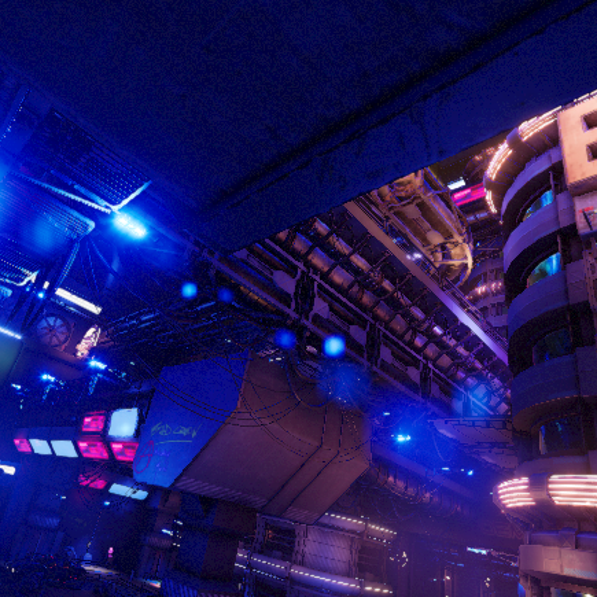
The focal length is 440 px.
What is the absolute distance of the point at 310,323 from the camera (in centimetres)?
1780

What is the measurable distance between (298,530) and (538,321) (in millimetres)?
30139

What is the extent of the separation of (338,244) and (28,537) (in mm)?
37489

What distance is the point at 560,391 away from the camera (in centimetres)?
1403

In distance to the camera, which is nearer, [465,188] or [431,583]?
[431,583]

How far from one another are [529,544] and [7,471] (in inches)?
1324

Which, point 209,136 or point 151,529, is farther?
point 151,529

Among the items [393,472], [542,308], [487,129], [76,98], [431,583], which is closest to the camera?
[487,129]

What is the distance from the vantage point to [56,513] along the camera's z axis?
37606 millimetres

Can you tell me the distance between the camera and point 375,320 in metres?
21.5

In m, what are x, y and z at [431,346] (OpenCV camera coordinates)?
(7.39, 2.78, 25.84)

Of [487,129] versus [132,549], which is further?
[132,549]

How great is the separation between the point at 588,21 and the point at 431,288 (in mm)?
22519

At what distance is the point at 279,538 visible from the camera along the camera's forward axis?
39152 millimetres

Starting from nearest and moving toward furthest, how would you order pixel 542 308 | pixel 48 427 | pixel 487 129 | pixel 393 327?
1. pixel 487 129
2. pixel 542 308
3. pixel 393 327
4. pixel 48 427

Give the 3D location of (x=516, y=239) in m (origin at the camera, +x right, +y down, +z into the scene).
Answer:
(8.38, -2.26, 18.33)

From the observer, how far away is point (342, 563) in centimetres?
3623

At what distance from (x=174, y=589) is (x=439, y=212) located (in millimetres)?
23375

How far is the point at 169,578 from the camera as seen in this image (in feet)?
66.0

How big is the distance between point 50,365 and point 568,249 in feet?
143

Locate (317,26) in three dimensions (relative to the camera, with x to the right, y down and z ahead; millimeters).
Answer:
(29, -478, 802)

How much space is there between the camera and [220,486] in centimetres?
2017

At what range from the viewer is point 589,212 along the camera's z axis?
14.3 metres
